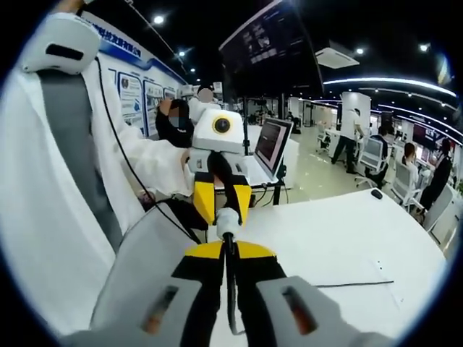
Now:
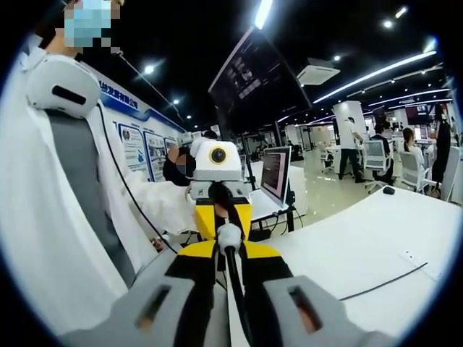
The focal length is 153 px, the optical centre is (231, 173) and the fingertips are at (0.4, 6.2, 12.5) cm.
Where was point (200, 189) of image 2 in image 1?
[198, 158]
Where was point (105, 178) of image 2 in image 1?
[97, 136]
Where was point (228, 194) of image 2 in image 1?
[227, 169]
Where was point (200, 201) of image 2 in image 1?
[199, 175]
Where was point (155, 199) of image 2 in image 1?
[150, 158]
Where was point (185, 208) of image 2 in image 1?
[179, 172]
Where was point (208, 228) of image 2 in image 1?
[207, 210]
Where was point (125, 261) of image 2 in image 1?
[113, 223]
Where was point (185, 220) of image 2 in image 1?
[177, 183]
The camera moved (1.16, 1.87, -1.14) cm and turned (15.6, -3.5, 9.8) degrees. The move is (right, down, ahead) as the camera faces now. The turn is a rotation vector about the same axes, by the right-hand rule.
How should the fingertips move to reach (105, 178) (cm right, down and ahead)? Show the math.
Same point in image 1: (97, 136)
Lens distortion: too large to triangulate
Depth ≈ 21.2 cm
Right of the camera ≈ -23.5 cm
Down from the camera ≈ 0.9 cm
Offset = (right, down, depth) − fingertips = (-23.5, 0.9, 21.2) − (0.4, 6.2, 12.5) = (-23.9, -5.3, 8.7) cm
Is that point where the fingertips would close? no
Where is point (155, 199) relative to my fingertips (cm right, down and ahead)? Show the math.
Same point in image 1: (150, 158)
Lens distortion: too large to triangulate
Depth ≈ 32.2 cm
Right of the camera ≈ -17.7 cm
Down from the camera ≈ 5.9 cm
Offset = (right, down, depth) − fingertips = (-17.7, 5.9, 32.2) − (0.4, 6.2, 12.5) = (-18.1, -0.3, 19.7) cm
Is that point where the fingertips would close? no
